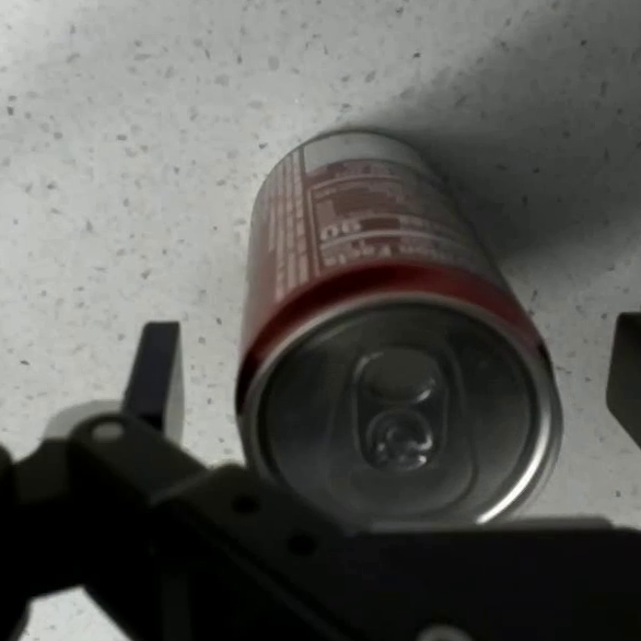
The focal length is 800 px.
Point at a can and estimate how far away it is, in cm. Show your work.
Location: (397, 403)
Endpoints: (242, 330), (535, 330)
Span in the image = 535 - 242 = 293 px
Real span: about 5.1 cm
Depth = focal length * real span / span in the image = 800 * 5.1 / 293 = 13.9 cm
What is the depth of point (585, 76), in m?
0.206
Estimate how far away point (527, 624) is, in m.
0.083
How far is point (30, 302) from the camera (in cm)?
23.8
